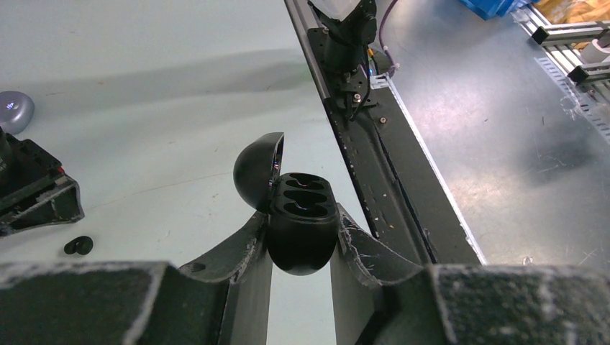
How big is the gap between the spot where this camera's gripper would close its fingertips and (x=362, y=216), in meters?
0.270

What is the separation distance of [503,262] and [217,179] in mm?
386

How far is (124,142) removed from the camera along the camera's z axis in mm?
423

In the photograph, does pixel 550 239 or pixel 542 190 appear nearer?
pixel 550 239

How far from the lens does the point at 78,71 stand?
1.564 ft

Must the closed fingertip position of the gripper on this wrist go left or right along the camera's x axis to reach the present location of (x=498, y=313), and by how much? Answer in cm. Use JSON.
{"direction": "right", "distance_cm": 2.1}

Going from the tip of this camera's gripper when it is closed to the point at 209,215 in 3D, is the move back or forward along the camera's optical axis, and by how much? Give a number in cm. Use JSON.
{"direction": "forward", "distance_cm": 23.4}

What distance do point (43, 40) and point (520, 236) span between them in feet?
2.576

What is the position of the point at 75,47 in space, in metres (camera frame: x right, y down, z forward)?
(-0.380, -0.207, 0.503)

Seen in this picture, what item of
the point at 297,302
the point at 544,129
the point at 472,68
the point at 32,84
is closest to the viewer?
the point at 297,302

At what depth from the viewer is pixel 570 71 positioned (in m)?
0.618

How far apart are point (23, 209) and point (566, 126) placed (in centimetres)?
76.1

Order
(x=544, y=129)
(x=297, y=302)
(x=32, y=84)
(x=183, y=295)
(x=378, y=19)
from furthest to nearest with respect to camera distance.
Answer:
(x=378, y=19)
(x=544, y=129)
(x=32, y=84)
(x=297, y=302)
(x=183, y=295)

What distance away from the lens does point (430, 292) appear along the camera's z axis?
3.2 centimetres

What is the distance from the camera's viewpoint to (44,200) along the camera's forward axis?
0.933 feet

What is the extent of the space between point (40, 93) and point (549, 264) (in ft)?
2.442

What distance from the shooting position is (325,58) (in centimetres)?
51.3

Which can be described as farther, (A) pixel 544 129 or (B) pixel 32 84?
(A) pixel 544 129

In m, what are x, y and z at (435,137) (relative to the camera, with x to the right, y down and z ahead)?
(0.202, -0.055, 0.486)

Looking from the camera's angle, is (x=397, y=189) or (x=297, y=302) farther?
(x=397, y=189)

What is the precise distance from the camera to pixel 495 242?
406 millimetres

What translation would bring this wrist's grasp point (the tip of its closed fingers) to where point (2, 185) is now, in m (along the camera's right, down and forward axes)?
(-0.252, -0.009, 0.106)

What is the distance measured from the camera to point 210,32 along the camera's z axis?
1.828ft

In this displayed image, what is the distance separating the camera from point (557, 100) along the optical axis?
0.565 m

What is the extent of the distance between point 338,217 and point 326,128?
377mm

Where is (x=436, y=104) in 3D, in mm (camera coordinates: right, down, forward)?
(219, -116, 524)

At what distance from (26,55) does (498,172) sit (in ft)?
2.463
